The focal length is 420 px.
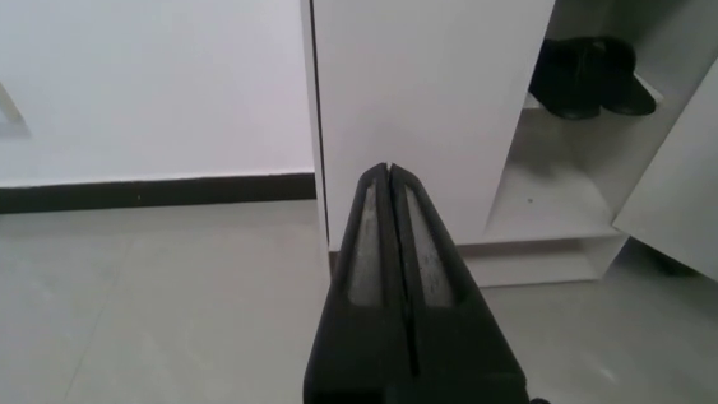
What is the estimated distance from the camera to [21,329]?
29.44 inches

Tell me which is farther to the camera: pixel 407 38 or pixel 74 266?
pixel 74 266

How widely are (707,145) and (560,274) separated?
1.201ft

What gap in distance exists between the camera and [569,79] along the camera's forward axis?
634mm

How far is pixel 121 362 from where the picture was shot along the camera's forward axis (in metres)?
0.715

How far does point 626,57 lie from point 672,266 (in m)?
0.521

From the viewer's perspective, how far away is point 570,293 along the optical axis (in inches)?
33.26

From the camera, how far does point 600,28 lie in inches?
29.83

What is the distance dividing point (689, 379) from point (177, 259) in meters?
0.999

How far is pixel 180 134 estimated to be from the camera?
33.14 inches

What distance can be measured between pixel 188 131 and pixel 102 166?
214 mm

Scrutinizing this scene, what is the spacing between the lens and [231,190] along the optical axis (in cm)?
93.3

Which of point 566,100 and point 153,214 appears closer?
point 566,100

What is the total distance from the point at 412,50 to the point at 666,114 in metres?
0.433

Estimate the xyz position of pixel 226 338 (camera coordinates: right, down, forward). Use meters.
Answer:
(-0.245, 0.250, 0.752)

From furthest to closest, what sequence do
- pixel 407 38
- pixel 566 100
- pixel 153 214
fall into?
1. pixel 153 214
2. pixel 566 100
3. pixel 407 38

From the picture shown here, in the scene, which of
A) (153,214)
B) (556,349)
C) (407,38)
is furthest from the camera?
(153,214)

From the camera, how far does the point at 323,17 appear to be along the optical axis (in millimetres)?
439

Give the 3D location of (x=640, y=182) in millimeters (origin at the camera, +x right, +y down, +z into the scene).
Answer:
(461, -31, 675)

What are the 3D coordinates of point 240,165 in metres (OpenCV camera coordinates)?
(-0.264, -0.082, 0.905)

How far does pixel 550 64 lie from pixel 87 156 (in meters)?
0.912

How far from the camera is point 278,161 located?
2.978 feet

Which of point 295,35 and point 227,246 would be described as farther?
point 227,246
